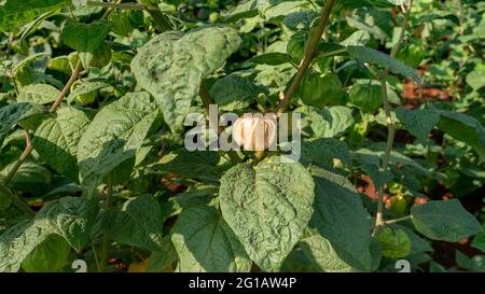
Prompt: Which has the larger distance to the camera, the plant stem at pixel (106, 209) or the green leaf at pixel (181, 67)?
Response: the plant stem

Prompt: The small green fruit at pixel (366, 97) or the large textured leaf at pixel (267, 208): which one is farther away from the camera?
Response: the small green fruit

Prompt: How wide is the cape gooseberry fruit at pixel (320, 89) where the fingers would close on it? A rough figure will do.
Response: roughly 34 mm

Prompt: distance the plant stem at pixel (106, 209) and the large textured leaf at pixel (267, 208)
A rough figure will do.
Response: roughly 237 mm

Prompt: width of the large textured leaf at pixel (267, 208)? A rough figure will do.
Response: roughly 75 mm

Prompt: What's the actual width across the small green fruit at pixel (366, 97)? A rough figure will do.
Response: roughly 33 mm

